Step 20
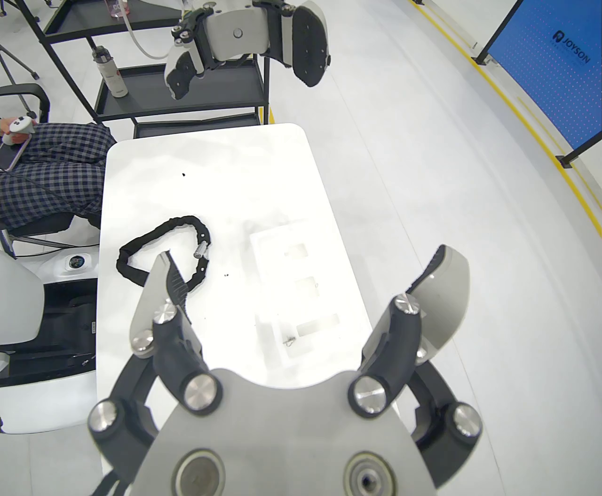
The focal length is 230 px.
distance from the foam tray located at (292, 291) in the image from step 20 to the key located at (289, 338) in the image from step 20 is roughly 99 millimetres
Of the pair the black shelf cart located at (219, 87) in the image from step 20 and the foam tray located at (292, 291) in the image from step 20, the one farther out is the black shelf cart.
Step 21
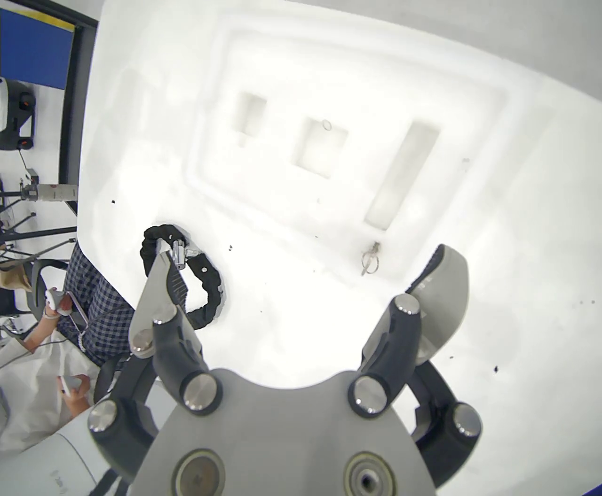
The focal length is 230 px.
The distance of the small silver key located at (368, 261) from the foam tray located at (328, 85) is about 171 millimetres.
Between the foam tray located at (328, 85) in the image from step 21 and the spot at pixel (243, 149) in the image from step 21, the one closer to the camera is the foam tray located at (328, 85) in the image from step 21.
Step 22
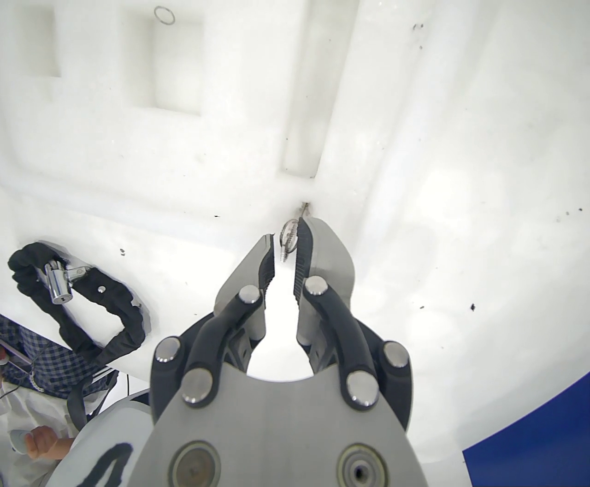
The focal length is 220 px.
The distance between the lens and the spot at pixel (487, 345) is 206 millimetres.
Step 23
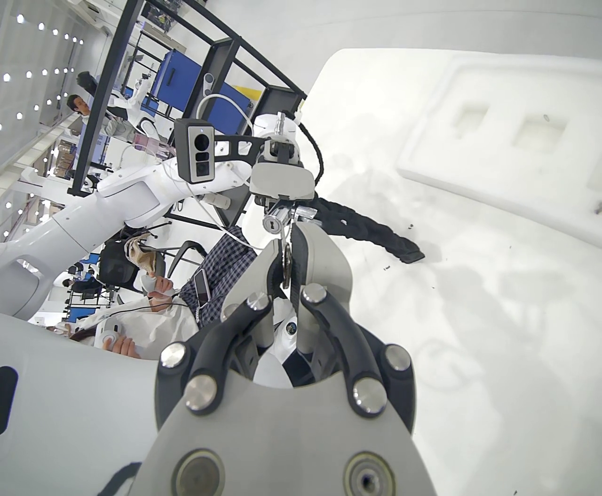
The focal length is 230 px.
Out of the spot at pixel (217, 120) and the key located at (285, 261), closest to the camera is the key located at (285, 261).
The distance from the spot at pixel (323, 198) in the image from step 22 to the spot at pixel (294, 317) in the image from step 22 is 152 millimetres.
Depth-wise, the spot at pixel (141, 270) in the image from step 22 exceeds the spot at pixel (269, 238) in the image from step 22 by 121 millimetres.
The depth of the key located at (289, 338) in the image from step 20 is 464 millimetres.
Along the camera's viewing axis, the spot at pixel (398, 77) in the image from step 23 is 443 millimetres out.
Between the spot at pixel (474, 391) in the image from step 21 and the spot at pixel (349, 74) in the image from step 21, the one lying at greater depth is the spot at pixel (474, 391) in the image from step 21.
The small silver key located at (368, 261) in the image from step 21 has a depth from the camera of 216 millimetres.
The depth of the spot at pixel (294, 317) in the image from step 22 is 236 millimetres.
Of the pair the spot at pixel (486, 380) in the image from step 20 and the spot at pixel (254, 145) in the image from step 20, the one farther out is the spot at pixel (486, 380) in the image from step 20.
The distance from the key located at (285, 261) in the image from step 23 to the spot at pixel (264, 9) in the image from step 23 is 3643 millimetres.
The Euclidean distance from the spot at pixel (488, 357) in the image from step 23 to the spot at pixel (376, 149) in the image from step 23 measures 399 millimetres.
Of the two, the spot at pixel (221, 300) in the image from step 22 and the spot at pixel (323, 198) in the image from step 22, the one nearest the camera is the spot at pixel (221, 300) in the image from step 22.
